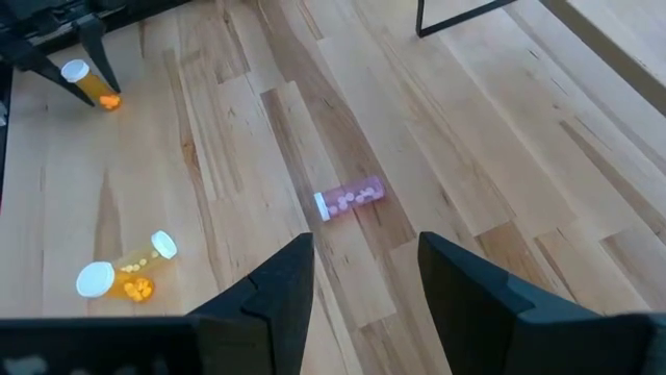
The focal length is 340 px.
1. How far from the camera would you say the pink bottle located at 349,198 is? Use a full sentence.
The z-distance from the camera to the pink bottle located at 349,198 is 31.8 cm.
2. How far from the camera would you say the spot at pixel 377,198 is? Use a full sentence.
The z-distance from the camera to the spot at pixel 377,198 is 31.5 cm.
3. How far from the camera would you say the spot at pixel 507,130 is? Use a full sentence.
The z-distance from the camera to the spot at pixel 507,130 is 33.3 cm.
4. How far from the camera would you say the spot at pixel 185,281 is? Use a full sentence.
The z-distance from the camera to the spot at pixel 185,281 is 30.9 cm.
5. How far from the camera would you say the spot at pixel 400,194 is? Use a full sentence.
The z-distance from the camera to the spot at pixel 400,194 is 31.9 cm.
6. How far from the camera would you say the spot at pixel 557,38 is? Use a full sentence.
The z-distance from the camera to the spot at pixel 557,38 is 37.2 cm.
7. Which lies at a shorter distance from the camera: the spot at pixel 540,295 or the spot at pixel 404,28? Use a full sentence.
Comparing the spot at pixel 540,295 and the spot at pixel 404,28, the smaller distance from the camera belongs to the spot at pixel 540,295.
